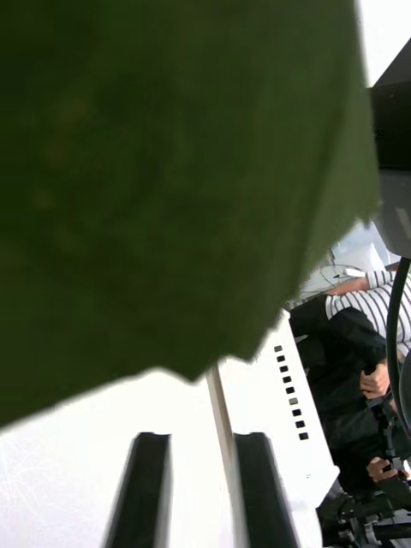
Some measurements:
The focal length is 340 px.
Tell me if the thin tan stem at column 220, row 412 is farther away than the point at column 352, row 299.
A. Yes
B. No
B
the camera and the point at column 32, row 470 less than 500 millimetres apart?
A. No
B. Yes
B
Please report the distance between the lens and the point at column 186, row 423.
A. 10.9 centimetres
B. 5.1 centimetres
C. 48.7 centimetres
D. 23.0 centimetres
C
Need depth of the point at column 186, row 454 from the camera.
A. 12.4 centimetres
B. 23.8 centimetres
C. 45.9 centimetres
C
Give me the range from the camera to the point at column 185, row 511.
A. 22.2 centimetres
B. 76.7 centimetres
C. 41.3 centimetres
C
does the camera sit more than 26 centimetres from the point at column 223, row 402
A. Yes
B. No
A
